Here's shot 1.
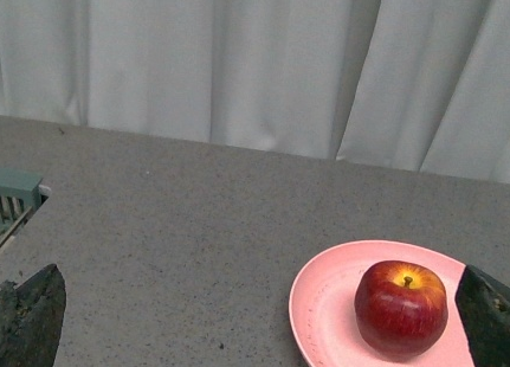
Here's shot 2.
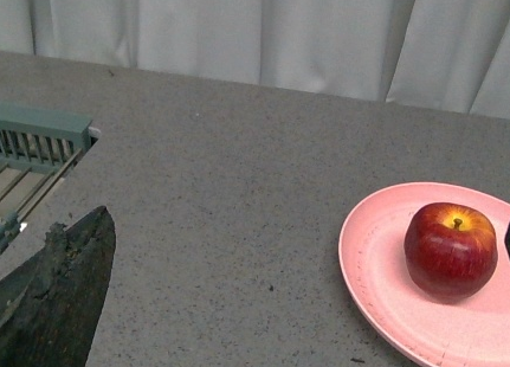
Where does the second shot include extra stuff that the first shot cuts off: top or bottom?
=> bottom
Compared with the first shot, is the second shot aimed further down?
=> yes
